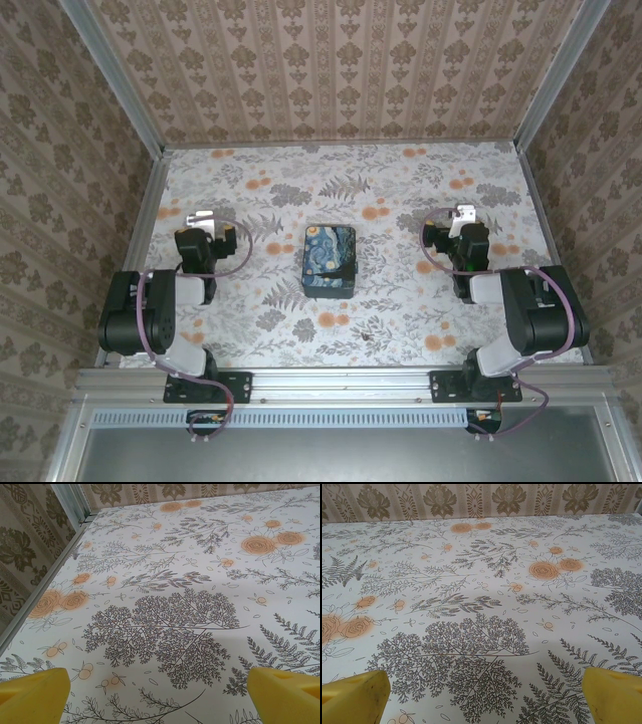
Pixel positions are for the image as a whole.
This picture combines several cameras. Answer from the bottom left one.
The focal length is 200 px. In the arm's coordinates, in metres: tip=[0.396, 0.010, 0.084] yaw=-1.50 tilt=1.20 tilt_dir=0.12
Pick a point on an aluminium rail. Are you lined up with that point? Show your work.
Aluminium rail: at (70, 506)
Spot straight below the gripper: (178, 711)
Offset right in the picture ≈ -0.204 m
Offset up in the picture ≈ 0.397 m
Picture right, in the arm's axes = (cos(yaw), sin(yaw)) = (cos(-1.50), sin(-1.50)) = (0.071, -0.997)
Picture up, in the arm's axes = (-sin(yaw), cos(yaw)) = (0.997, 0.071)
Move = offset right × picture right + offset up × picture up = -0.204 × (0.071, -0.997) + 0.397 × (0.997, 0.071) = (0.381, 0.232) m
New position = tip + move = (0.396, 0.010) + (0.381, 0.232) = (0.777, 0.242) m
Distance to move = √(0.381² + 0.232²) = 0.446 m
Lined up (within 0.02 m)? 0.446 ≥ 0.02, so no
